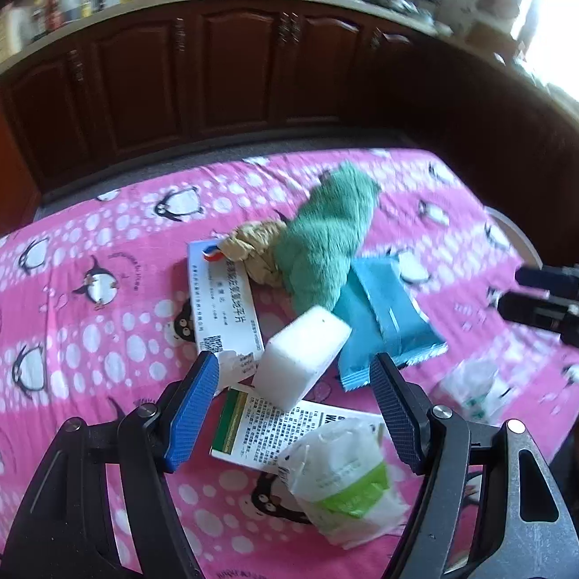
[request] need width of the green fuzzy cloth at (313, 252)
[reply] Maybe 5.2 centimeters.
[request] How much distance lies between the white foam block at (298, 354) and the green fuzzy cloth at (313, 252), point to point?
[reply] Roughly 7.0 centimeters in a straight line.
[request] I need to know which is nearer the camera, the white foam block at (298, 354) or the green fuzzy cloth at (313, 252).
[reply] The white foam block, by the look of it.
